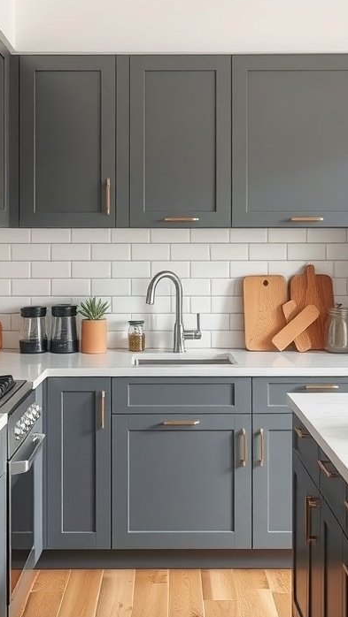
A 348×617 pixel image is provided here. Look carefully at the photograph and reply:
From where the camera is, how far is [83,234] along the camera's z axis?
434cm

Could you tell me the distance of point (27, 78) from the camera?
391 centimetres

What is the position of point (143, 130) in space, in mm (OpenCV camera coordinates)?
(-152, -876, 3923)

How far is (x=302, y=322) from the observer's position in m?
4.24

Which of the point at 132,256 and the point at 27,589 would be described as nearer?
the point at 27,589

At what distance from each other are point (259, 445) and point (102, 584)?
944 mm

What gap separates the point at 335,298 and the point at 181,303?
849 mm

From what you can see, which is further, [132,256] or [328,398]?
[132,256]

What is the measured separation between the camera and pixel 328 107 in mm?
3931

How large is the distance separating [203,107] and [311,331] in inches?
51.5

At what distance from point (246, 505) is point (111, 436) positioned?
709mm

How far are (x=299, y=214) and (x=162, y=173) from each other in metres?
0.71

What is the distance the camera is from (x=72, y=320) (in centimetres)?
418

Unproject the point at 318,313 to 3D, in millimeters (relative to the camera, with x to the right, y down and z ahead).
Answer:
(760, 25, 4248)

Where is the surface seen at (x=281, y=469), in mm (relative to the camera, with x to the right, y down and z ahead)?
(501, 753, 3816)

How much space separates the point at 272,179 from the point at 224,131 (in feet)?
1.09

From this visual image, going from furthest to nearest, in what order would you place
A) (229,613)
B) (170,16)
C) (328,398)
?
1. (170,16)
2. (229,613)
3. (328,398)

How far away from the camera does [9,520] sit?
2861 millimetres

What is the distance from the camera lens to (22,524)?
3.09m

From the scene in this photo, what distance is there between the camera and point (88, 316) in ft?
13.7

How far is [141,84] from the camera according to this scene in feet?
12.8

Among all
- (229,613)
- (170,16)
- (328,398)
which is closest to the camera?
(328,398)

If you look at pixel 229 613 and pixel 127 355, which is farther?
pixel 127 355
